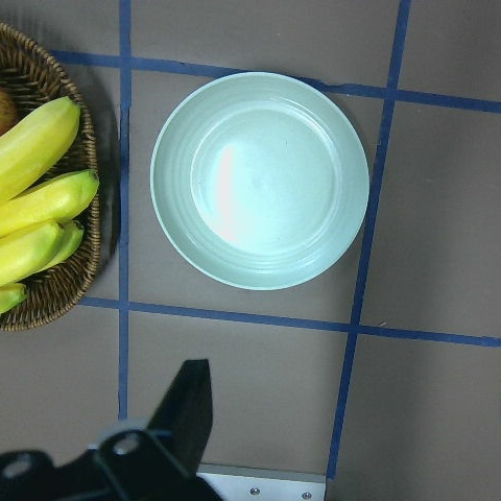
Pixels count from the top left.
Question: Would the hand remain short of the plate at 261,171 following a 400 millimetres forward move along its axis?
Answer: no

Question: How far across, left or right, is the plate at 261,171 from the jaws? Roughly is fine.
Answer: left by 74 millimetres

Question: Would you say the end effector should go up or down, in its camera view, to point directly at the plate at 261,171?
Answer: up

